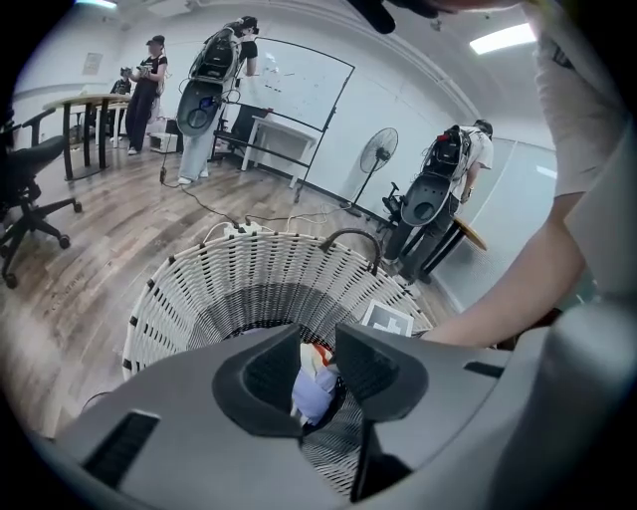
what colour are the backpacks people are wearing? Black
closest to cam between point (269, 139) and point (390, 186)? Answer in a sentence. Point (269, 139) and point (390, 186) differ in depth, and the closer of them is point (269, 139).
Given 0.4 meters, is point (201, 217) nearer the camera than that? Nope.
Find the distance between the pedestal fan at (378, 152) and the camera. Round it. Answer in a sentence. The pedestal fan at (378, 152) lies at roughly 1.9 meters from the camera.
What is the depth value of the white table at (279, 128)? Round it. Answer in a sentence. Relative to the camera, the white table at (279, 128) sits at a depth of 1.6 meters.
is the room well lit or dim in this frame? It's well lit, with bright ceiling lights on.
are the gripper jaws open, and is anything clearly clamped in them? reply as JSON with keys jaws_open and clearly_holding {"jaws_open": true, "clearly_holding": false}
